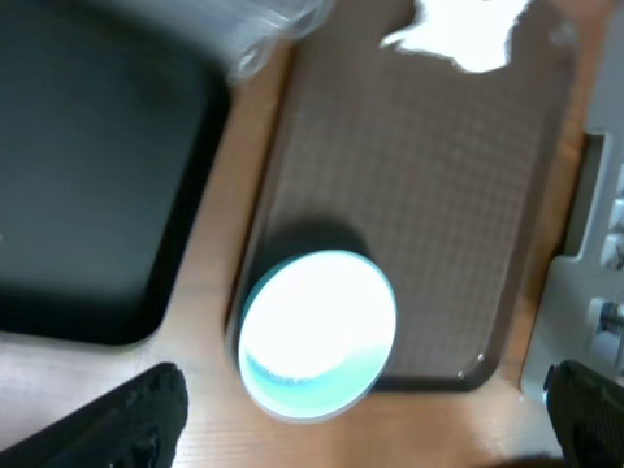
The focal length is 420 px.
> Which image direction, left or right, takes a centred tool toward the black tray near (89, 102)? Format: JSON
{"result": "left"}
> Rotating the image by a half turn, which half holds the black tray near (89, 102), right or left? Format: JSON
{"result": "right"}
